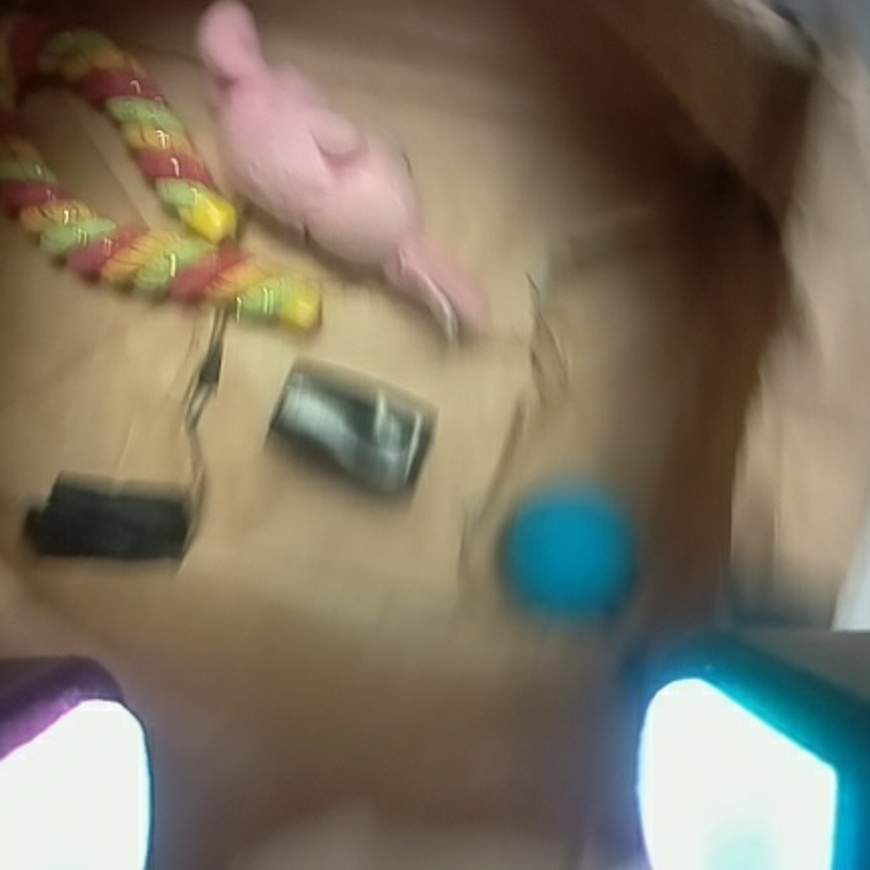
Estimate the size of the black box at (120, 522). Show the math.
True size ≈ 5.4 cm
Opposite edges: (30, 511), (189, 531)
Size in pixels = √((189 − 30)² + (531 − 511)²) = 160 px
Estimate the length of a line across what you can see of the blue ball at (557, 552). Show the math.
True size ≈ 3.9 cm
Opposite edges: (501, 552), (635, 552)
Size in pixels = 635 − 501 = 134 px
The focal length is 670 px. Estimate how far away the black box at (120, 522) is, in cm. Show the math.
Depth = focal length × true size / size in pixels = 670 × 5.4 / 160 = 22.6 cm
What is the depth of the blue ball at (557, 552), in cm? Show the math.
Depth = focal length × true size / size in pixels = 670 × 3.9 / 134 = 19.5 cm
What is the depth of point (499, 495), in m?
0.23
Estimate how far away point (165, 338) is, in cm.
21.7
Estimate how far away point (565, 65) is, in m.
0.21
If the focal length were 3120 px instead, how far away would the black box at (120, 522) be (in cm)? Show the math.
Depth = focal length × true size / size in pixels = 3120 × 5.4 / 160 = 105.3 cm
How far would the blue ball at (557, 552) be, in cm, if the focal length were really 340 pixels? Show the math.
Depth = focal length × true size / size in pixels = 340 × 3.9 / 134 = 9.9 cm
